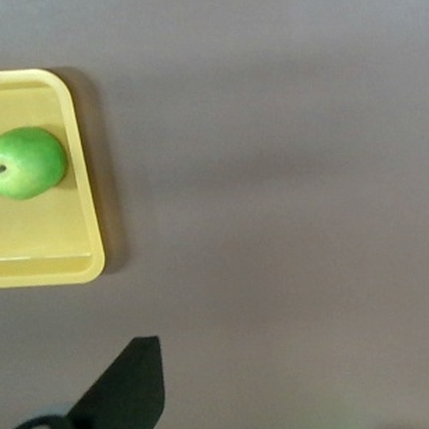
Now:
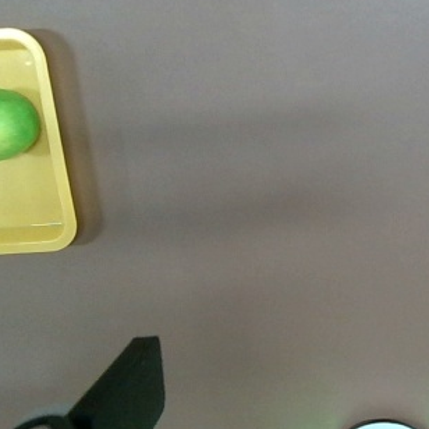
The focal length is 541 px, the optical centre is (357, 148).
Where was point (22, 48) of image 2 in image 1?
[47, 86]
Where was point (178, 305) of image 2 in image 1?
[204, 330]
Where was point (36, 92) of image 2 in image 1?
[62, 127]
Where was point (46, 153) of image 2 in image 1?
[73, 187]
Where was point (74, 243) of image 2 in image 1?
[103, 273]
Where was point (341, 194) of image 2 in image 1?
[363, 225]
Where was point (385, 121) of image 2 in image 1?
[406, 155]
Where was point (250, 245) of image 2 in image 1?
[273, 274]
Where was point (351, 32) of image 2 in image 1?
[373, 69]
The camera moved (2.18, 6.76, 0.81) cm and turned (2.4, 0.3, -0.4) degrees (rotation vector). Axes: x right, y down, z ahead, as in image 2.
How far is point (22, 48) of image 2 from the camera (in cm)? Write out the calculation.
In image 1: (47, 86)
Lens distortion: small
With the camera's turn undone = (47, 86) rotated by (-2.4, -0.3, 0.4) degrees = (45, 107)
Disparity in y = 107 − 48 = 59 px
Pixels from centre = 107 − 148 = -41 px
Depth = (focal length × move down − pixels from centre × move ahead) / disparity = (541 × 6.76 − (-41) × 0.81) / 59 = (3657.16 − (-33.21)) / 59 = 3690.37 / 59 = 62.5 cm
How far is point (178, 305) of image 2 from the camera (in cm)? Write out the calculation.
In image 1: (204, 330)
Lens distortion: small
With the camera's turn undone = (204, 330) rotated by (-2.4, -0.3, 0.4) degrees = (197, 355)
Disparity in y = 355 − 305 = 50 px
Pixels from centre = 355 − 148 = 207 px
Depth = (focal length × move down − pixels from centre × move ahead) / disparity = (541 × 6.76 − 207 × 0.81) / 50 = (3657.16 − 167.67) / 50 = 3489.49 / 50 = 69.8 cm
